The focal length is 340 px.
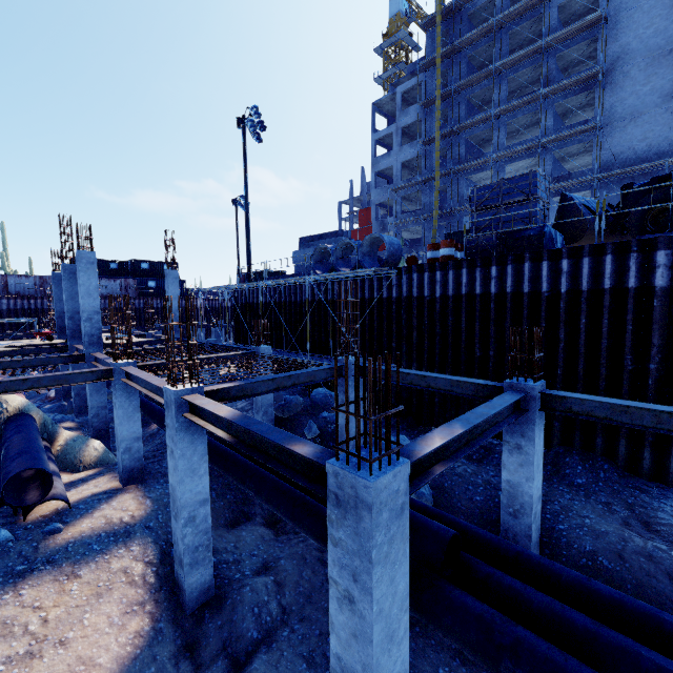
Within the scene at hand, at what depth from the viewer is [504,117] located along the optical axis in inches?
1208

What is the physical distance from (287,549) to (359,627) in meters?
6.49

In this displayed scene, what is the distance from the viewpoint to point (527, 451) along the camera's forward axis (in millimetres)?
6734

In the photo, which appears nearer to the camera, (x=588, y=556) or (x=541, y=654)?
(x=541, y=654)

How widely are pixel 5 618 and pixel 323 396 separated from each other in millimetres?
10843

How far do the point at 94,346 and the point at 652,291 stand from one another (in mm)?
18856

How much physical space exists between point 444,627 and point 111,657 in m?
5.91

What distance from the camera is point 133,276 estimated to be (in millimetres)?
45000

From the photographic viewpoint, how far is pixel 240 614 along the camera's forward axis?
6.89 metres

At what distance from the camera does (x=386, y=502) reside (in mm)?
3207

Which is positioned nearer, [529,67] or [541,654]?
[541,654]

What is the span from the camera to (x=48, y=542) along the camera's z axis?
25.8ft

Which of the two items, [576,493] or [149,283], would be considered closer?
[576,493]

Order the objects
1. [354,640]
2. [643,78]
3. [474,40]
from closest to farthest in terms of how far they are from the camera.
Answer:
[354,640]
[643,78]
[474,40]

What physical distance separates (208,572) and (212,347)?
428 inches

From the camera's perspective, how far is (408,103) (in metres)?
43.2

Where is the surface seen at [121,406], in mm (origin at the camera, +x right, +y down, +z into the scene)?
(-6605, 2148, 10336)

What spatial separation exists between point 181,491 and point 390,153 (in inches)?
1753

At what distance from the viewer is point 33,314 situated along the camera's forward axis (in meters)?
34.6

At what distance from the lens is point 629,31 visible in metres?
25.7

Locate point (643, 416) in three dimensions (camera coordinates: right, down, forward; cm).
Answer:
(516, 135, 566)

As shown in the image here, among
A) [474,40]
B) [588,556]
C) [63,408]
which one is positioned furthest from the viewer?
[474,40]

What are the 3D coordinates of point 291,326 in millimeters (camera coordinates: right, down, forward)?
(-2592, -579, 19516)
